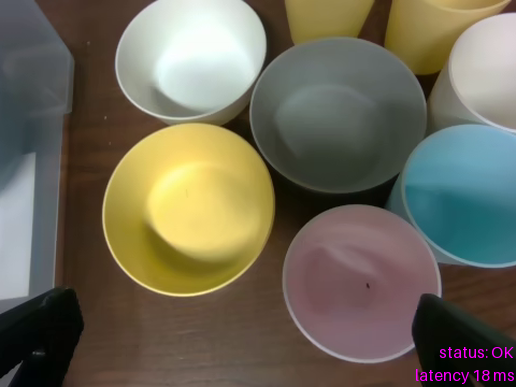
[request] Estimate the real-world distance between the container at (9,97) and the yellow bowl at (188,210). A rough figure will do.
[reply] Approx. 15 cm.
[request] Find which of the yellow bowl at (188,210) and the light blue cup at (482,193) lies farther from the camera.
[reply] The yellow bowl.
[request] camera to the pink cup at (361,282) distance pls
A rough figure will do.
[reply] Approx. 25 cm.
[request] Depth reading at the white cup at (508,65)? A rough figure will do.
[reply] Approx. 24 cm.
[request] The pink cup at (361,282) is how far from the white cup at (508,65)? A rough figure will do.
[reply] Approx. 17 cm.
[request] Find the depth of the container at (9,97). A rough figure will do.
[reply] Approx. 23 cm.
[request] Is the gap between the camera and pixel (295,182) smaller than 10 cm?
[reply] No.
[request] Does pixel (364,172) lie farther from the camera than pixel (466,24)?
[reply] Yes.
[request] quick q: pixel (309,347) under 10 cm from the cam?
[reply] No.
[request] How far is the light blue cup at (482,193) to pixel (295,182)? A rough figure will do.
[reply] Approx. 12 cm.
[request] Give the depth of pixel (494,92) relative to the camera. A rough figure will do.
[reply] Approx. 26 cm.
